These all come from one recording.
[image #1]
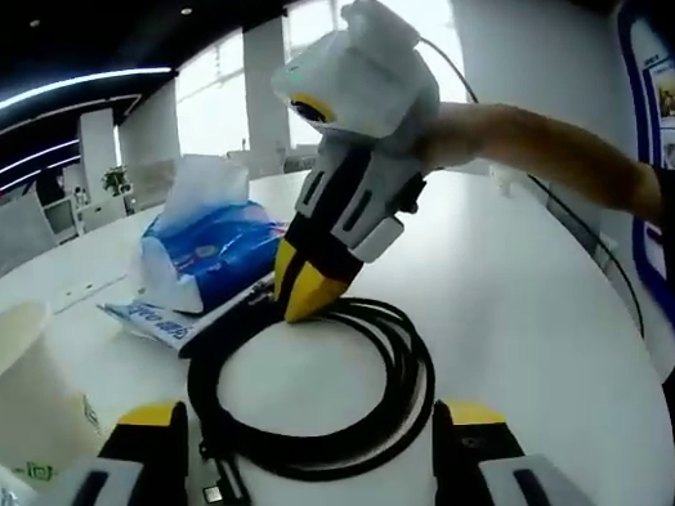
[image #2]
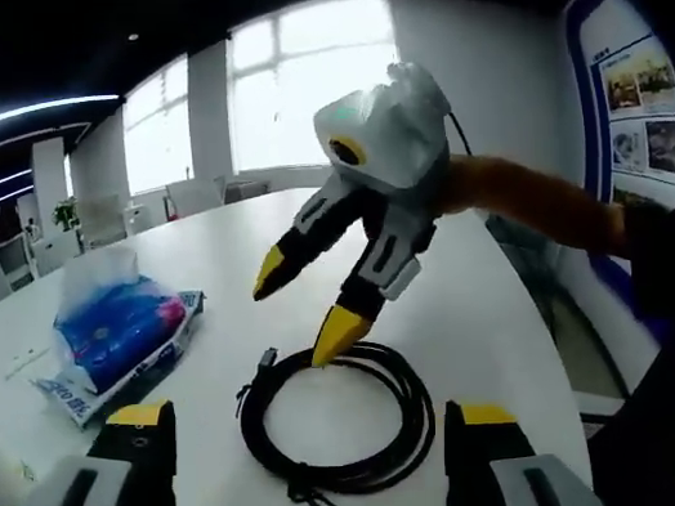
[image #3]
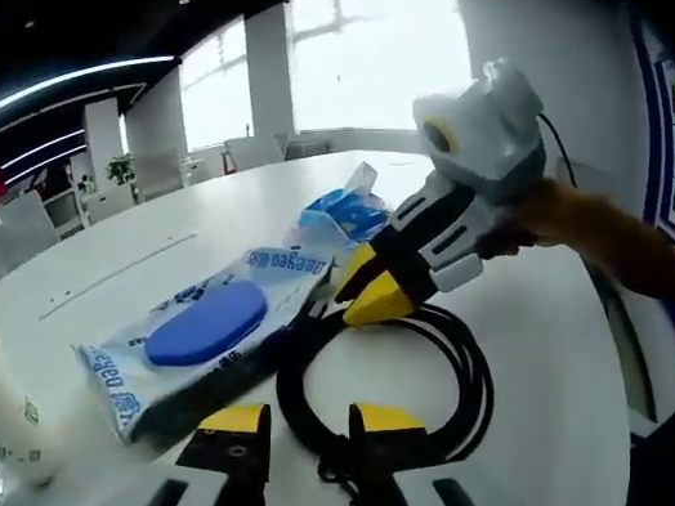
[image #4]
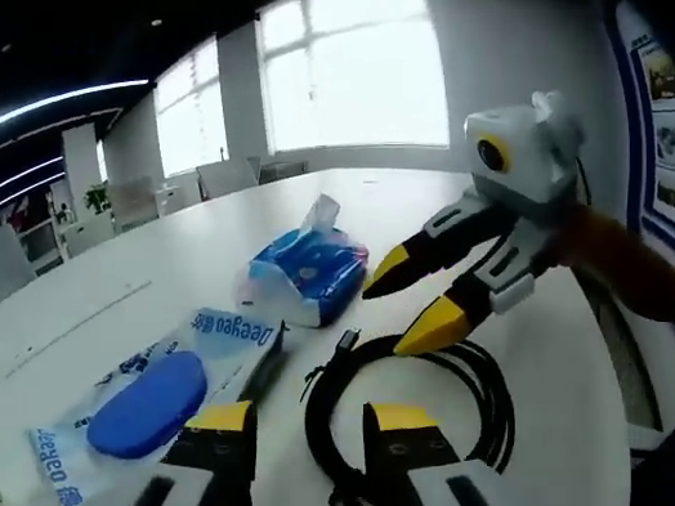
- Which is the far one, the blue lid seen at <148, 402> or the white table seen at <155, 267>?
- The white table
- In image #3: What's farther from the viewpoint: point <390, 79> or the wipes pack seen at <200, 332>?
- Point <390, 79>
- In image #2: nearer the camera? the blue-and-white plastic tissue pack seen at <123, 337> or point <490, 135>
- The blue-and-white plastic tissue pack seen at <123, 337>
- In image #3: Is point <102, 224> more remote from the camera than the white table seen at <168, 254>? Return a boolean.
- True
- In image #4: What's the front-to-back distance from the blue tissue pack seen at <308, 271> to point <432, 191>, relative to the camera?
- Around 0.550 m
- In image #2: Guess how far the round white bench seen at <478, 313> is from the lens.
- Around 0.282 m
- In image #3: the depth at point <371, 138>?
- Around 2.231 m
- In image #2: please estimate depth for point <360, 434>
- Around 0.148 m
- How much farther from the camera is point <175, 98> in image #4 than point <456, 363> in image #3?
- 2.961 m
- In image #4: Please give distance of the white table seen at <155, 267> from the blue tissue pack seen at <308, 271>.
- Around 0.307 m
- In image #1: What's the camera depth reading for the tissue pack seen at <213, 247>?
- Around 0.192 m
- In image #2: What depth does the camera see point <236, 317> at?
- Around 0.287 m
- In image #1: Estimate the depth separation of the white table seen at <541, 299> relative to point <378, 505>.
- Around 0.133 m
